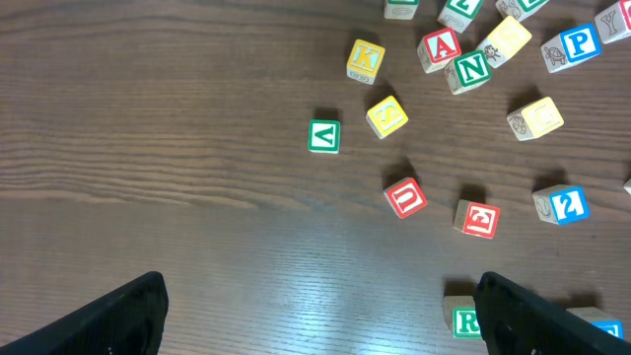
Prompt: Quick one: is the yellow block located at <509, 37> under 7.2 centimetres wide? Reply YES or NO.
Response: YES.

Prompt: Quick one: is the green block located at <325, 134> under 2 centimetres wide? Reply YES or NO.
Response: NO.

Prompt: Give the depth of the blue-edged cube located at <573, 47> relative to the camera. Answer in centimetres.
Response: The estimated depth of the blue-edged cube located at <573, 47> from the camera is 29.5 centimetres.

